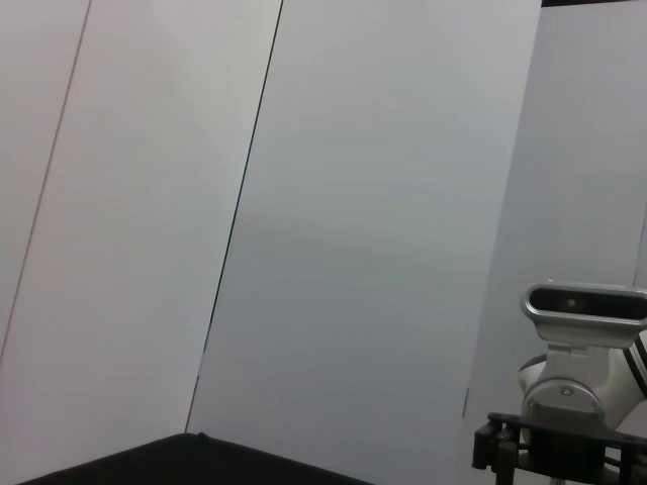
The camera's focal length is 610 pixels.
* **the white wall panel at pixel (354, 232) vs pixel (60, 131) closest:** pixel (60, 131)
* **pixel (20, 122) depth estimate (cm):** 56.4
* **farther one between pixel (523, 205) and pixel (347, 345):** pixel (523, 205)
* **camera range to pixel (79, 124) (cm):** 63.3
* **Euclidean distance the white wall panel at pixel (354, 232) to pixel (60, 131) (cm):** 45.8
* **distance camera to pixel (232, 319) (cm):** 93.8
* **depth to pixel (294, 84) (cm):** 99.5
